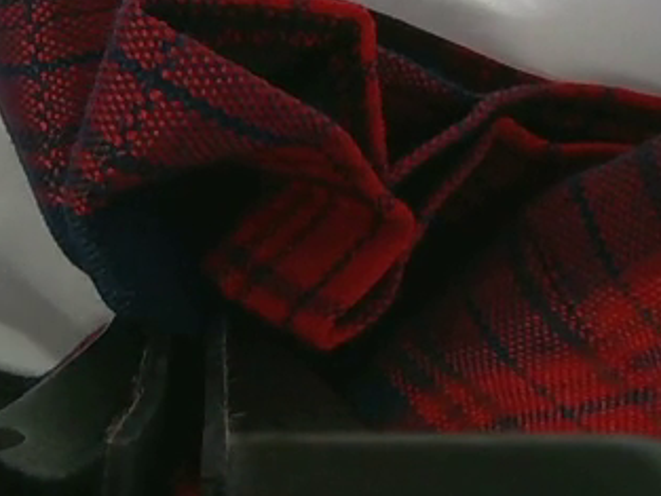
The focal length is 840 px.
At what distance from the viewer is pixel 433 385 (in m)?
0.127

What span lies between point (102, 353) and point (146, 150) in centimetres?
2.6

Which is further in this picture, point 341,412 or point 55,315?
point 55,315

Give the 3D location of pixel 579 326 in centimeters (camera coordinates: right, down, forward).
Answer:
(3.4, 1.0, 12.1)

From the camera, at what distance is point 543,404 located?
0.404ft

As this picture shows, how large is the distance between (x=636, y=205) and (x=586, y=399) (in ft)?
0.092

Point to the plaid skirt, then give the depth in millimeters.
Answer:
(269, 184), 116 millimeters

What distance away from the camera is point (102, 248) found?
0.106 metres

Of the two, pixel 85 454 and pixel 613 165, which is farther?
pixel 613 165

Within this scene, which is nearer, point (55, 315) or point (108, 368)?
point (108, 368)

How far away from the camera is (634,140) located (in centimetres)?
13.7

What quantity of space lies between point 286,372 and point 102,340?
0.081 feet

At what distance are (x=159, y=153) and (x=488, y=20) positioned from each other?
0.067 m

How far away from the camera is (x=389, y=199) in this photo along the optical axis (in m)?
0.112

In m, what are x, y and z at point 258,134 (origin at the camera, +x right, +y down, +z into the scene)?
(-0.009, -0.015, 0.104)

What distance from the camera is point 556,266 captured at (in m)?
0.122

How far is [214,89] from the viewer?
101mm

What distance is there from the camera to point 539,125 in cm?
13.3
